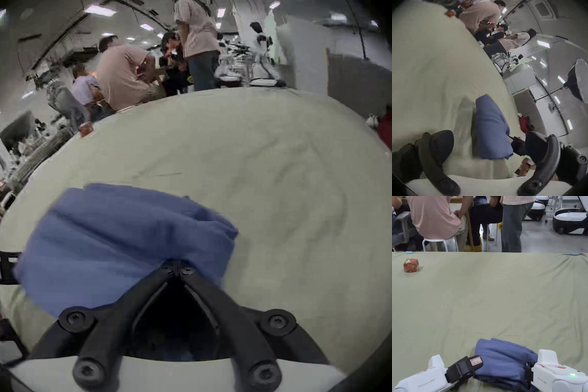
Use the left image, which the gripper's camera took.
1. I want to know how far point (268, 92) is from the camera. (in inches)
Approx. 21.2 in.
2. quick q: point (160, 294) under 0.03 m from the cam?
No.
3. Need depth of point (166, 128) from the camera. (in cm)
Approx. 34.1 cm.
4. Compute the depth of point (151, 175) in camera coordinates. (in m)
Approx. 0.218 m.
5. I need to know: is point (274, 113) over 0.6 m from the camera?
No.
